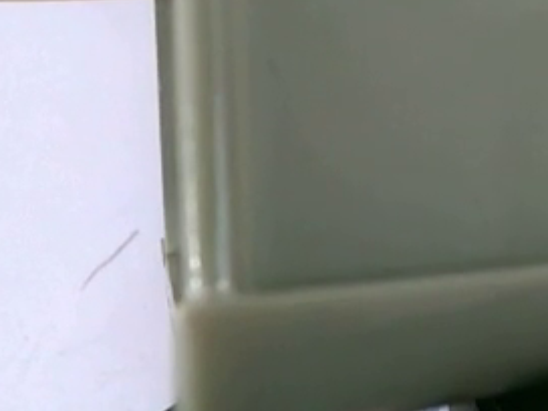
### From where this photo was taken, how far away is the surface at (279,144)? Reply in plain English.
The depth of the surface at (279,144) is 0.066 meters.

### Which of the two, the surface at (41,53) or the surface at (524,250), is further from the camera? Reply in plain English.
Of the surface at (41,53) and the surface at (524,250), the one sitting further away is the surface at (41,53).

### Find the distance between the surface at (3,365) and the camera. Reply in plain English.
The distance from the camera to the surface at (3,365) is 0.806 meters.

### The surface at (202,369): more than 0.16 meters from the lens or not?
no

